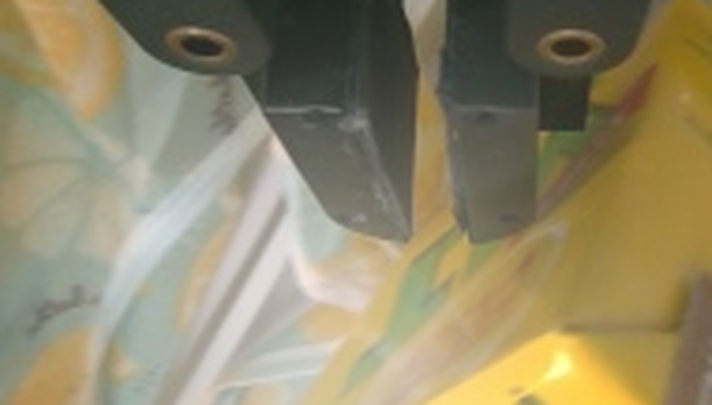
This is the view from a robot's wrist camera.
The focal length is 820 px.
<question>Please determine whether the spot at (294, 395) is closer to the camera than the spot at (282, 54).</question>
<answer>nope</answer>
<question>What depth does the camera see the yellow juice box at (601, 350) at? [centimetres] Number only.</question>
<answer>6.4</answer>
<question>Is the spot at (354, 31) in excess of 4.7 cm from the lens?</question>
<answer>yep</answer>
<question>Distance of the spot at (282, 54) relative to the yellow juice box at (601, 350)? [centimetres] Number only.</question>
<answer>4.0</answer>
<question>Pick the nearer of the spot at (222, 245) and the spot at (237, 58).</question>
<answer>spot at (237, 58)</answer>
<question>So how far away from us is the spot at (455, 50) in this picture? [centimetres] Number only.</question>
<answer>7.4</answer>
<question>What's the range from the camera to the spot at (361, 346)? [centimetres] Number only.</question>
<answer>11.9</answer>
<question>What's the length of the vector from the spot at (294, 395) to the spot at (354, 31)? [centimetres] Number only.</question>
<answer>13.4</answer>
